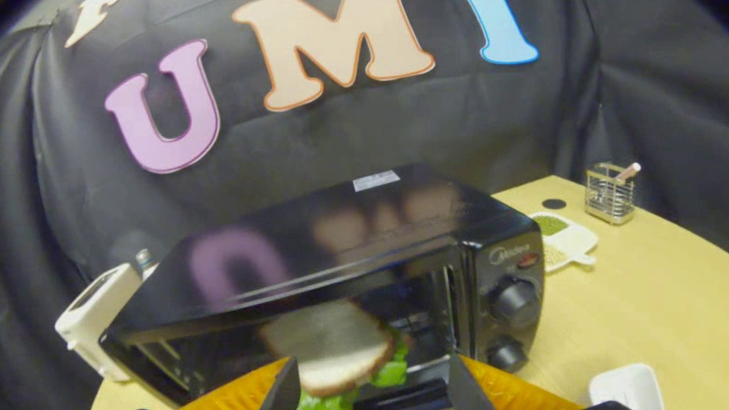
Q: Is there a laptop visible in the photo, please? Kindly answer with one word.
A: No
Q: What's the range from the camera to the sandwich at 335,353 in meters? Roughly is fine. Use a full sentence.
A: Measured from the camera, the sandwich at 335,353 is 0.20 m away.
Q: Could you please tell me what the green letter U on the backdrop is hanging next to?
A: The letter U is actually purple rather than green, and it is next to an orange letter M.
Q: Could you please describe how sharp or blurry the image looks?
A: The image looks somewhat soft and slightly blurry overall.
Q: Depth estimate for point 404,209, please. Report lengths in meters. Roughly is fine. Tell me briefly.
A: Point 404,209 sits 0.23 m from the camera.
